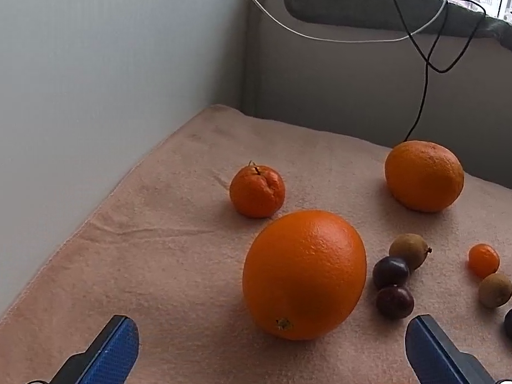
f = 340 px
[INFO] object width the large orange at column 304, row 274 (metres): 0.062
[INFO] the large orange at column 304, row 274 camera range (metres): 0.153
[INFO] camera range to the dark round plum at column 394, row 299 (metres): 0.189
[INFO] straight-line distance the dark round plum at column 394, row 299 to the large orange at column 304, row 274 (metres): 0.071
